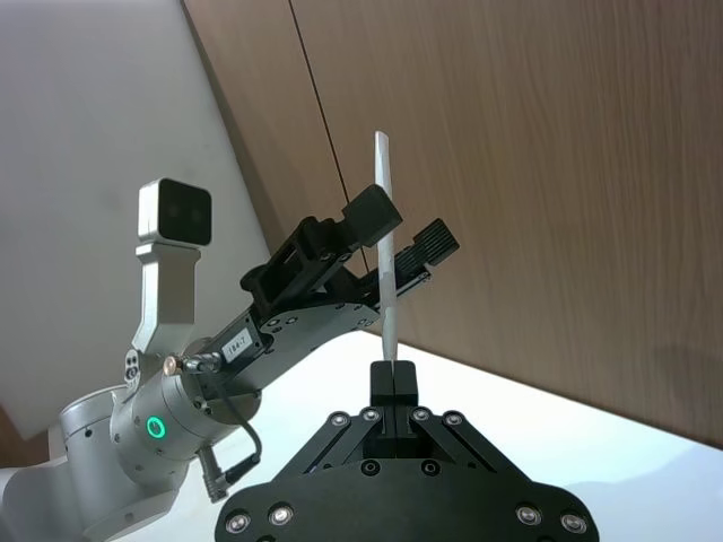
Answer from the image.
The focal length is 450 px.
depth reading for the spot at pixel column 208, row 437: 24.6 cm
range to the spot at pixel column 191, row 280: 29.8 cm
the spot at pixel column 602, row 75 observed depth: 33.5 cm
nearer of the spot at pixel column 16, row 228 and the spot at pixel column 618, row 364: the spot at pixel column 618, row 364
